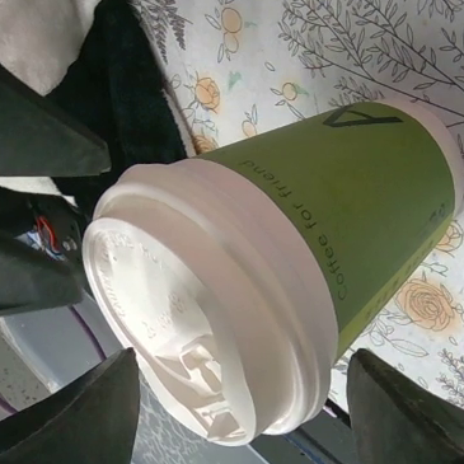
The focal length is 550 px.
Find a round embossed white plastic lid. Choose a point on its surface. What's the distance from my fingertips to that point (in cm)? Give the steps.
Where the fingertips would meet: pixel (242, 355), depth ≈ 14.9 cm
Round embossed white plastic lid: pixel (207, 286), depth ≈ 12.8 cm
Ahead = object depth - fingertip depth = 12.8 - 14.9 = -2.1 cm
Right of the fingertips ≈ -0.8 cm
Down from the fingertips ≈ -1.8 cm
Total distance = √(ahead² + right² + down²) = √((-2.1)² + (-0.8)² + (-1.8)²) = 2.9 cm
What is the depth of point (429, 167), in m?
0.185
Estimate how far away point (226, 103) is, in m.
0.280
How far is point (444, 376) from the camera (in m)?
0.265
